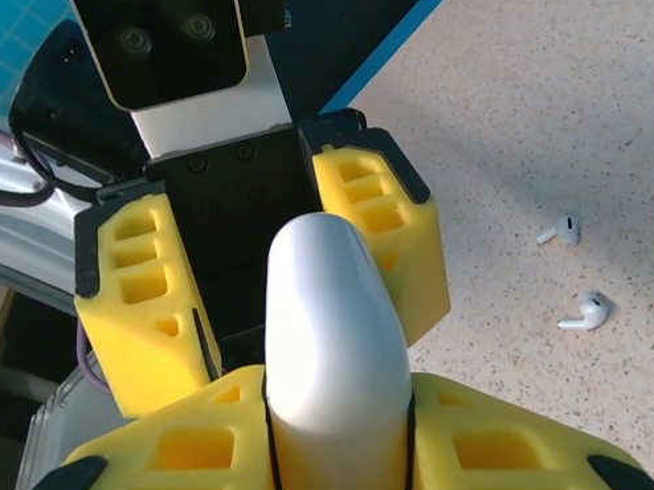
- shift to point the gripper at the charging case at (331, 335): left 0.002m / up 0.026m
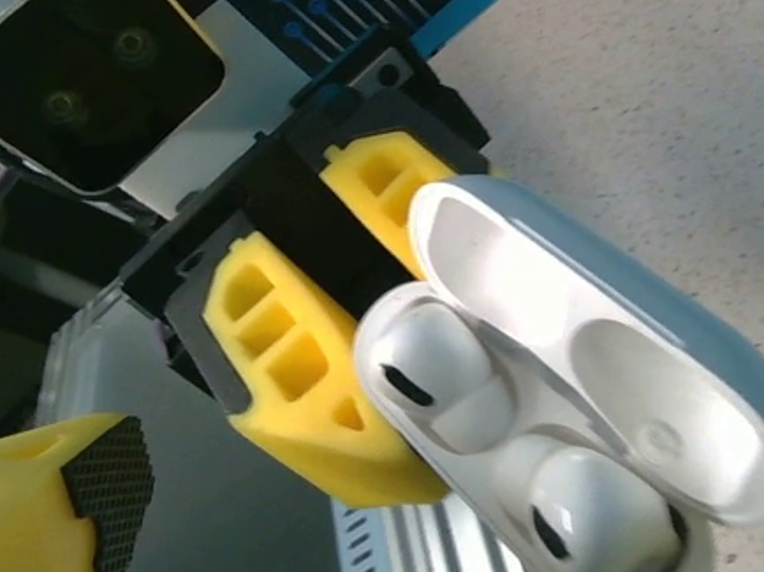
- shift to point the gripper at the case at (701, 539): right 0.029m / down 0.001m
